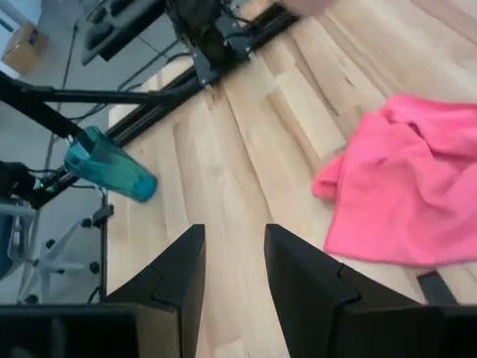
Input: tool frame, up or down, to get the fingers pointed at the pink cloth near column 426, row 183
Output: Down
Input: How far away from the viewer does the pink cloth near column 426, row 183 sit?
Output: 33.5cm
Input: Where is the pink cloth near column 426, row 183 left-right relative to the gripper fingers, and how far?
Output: Right: 21.7cm
